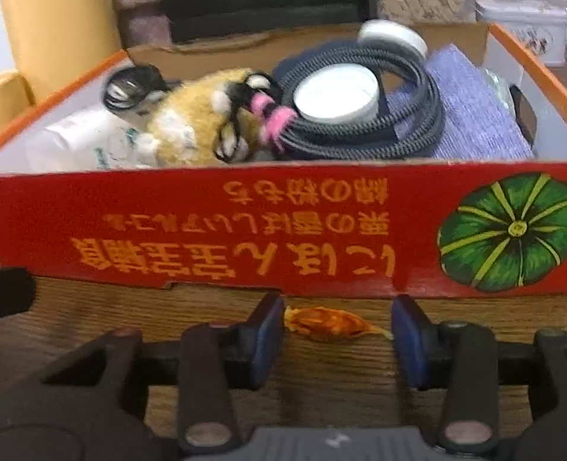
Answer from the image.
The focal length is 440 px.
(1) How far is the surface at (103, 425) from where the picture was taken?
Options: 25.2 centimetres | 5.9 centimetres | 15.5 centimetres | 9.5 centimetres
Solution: 5.9 centimetres
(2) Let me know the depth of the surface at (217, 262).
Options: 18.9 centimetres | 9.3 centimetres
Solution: 18.9 centimetres
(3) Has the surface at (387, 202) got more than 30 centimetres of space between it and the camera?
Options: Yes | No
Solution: No
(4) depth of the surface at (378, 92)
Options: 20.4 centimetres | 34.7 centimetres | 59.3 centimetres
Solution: 20.4 centimetres
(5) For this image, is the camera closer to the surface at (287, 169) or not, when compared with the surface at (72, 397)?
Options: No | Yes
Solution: No
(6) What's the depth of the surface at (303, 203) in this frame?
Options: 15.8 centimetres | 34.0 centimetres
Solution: 15.8 centimetres
